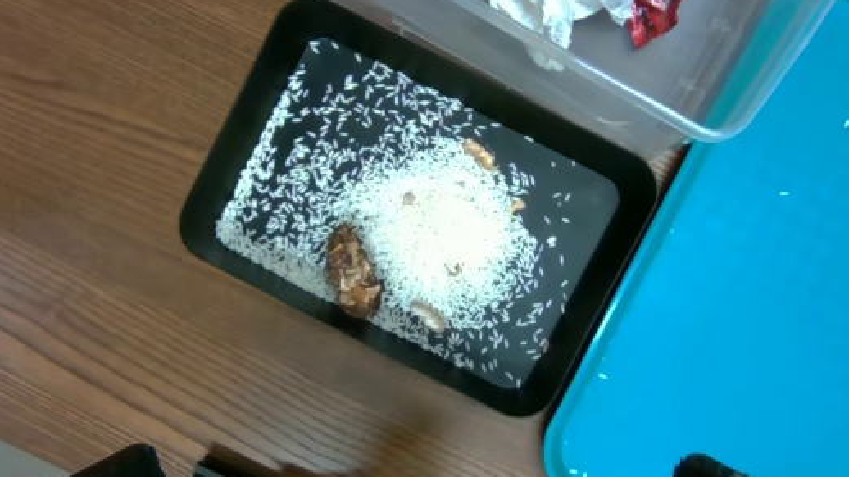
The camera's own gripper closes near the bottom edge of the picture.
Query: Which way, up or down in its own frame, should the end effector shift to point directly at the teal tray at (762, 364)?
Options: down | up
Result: down
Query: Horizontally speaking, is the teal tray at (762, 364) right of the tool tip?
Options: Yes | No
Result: Yes
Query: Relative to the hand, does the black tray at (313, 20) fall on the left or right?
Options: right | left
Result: left
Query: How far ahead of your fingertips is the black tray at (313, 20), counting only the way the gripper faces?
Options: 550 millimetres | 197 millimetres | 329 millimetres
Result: 329 millimetres
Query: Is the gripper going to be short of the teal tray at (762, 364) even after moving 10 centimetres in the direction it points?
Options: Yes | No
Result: Yes
